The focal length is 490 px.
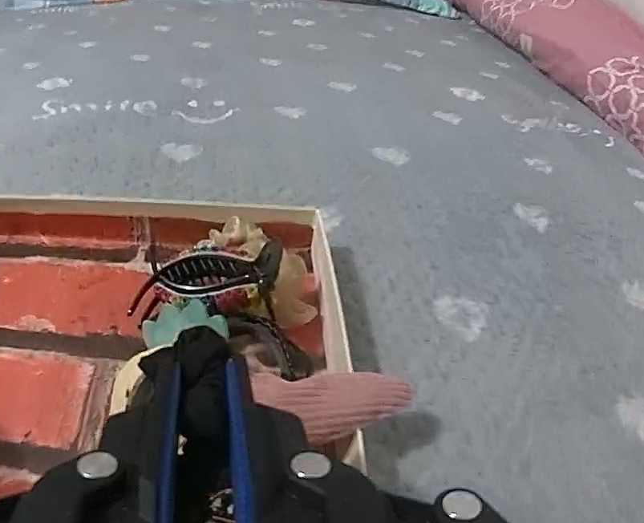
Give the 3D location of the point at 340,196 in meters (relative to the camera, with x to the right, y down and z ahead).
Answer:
(0.016, -0.053, 0.409)

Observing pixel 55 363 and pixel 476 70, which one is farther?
pixel 476 70

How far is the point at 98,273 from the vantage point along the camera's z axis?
0.293 m

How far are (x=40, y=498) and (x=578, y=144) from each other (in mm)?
693

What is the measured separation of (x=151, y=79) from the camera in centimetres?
60.2

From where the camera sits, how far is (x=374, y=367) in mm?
270

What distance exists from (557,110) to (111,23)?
0.861m

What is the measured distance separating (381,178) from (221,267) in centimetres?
22.2

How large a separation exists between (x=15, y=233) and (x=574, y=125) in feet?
2.385

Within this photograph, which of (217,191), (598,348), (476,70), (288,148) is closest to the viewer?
(598,348)

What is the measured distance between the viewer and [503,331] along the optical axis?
0.998ft

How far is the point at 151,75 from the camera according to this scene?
2.017ft

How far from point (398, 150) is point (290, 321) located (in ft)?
0.915

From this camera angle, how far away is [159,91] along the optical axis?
569 mm

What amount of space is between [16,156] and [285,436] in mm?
442

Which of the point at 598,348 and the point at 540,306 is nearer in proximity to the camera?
the point at 598,348

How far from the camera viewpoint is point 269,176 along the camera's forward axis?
1.383ft

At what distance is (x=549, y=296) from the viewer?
1.107 ft

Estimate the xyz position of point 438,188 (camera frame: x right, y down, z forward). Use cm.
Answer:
(10.7, -6.4, 43.8)

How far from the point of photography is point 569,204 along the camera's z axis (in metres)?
0.453

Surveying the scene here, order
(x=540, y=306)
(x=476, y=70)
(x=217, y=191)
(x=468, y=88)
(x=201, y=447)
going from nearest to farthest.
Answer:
(x=201, y=447)
(x=540, y=306)
(x=217, y=191)
(x=468, y=88)
(x=476, y=70)

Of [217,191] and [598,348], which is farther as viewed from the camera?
[217,191]

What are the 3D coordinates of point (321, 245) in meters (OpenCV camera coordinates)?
(0.000, -0.010, 0.309)
